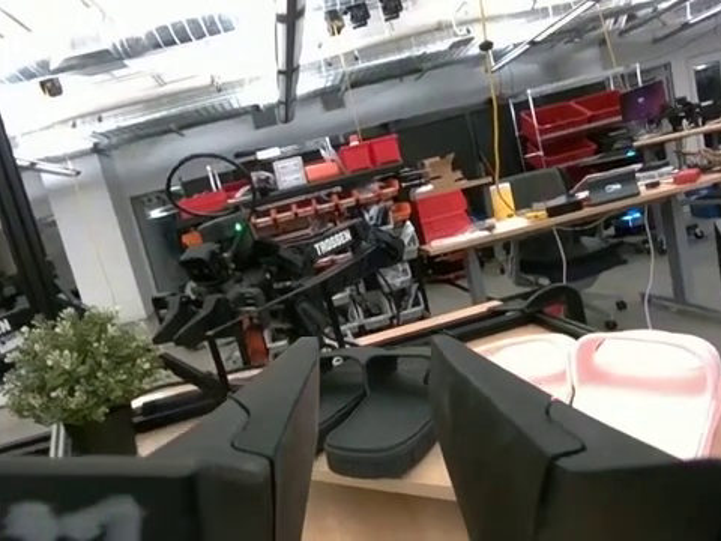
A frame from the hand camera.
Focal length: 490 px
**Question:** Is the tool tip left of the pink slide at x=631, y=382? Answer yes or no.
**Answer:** yes

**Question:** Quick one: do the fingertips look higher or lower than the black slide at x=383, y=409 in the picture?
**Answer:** higher

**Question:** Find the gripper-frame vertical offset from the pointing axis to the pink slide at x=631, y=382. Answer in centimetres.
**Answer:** down: 16.0 centimetres

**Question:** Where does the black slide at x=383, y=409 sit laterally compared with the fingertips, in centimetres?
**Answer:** right: 4.4 centimetres

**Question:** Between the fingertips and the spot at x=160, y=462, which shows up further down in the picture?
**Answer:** the spot at x=160, y=462

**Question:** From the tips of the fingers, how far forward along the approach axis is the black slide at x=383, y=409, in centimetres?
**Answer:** 29.4 centimetres

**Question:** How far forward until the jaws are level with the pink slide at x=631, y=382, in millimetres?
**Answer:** 233 millimetres

